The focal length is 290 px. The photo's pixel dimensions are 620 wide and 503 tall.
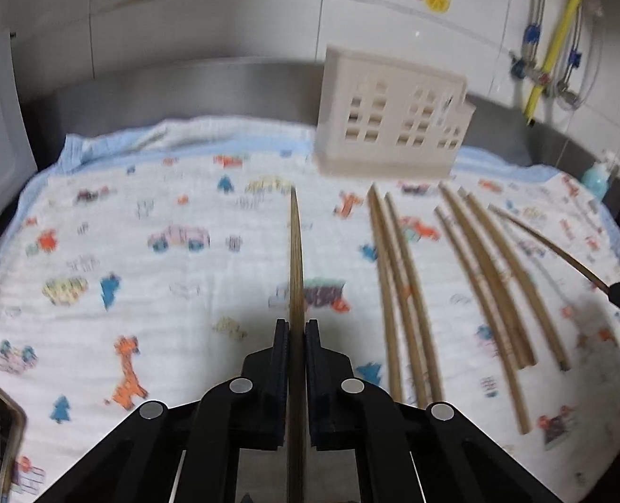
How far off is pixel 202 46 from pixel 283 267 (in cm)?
32.7

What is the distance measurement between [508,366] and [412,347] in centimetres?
8.3

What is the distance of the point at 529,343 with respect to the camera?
179 mm

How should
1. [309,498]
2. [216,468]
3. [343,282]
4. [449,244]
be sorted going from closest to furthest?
[216,468], [309,498], [343,282], [449,244]

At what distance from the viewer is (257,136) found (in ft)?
1.172

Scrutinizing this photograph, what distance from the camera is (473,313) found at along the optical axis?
0.201 meters

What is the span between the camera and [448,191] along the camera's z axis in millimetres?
327

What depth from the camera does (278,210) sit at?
264mm

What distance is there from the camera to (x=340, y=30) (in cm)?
31.9

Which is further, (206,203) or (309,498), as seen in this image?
(206,203)

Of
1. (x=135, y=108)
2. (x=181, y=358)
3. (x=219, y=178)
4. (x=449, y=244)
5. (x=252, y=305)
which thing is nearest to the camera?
(x=181, y=358)

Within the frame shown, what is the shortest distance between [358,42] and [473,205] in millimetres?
276

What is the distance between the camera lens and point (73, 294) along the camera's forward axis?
0.166 metres

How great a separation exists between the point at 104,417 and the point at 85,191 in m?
0.261

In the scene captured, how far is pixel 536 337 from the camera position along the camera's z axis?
0.611ft

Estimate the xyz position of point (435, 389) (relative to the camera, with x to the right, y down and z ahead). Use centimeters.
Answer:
(7.9, 8.5, 15.4)

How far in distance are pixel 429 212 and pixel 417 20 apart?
1.007 feet

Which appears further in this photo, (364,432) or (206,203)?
(206,203)

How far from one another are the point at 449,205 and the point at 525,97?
400mm

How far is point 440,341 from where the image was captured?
0.182m

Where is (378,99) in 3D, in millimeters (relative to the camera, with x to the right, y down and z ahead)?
(70, -154, 262)

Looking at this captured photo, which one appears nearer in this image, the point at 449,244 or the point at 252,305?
the point at 252,305

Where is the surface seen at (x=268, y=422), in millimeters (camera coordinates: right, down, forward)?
(-11, 46, 68)
